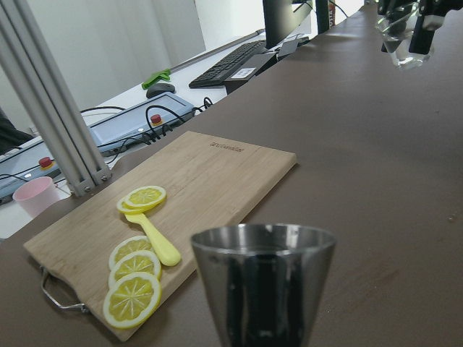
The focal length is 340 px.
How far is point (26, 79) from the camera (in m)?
0.460
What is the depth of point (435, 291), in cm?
30.3
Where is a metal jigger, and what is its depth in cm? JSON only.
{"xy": [262, 272], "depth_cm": 9.1}
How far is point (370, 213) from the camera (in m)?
0.397
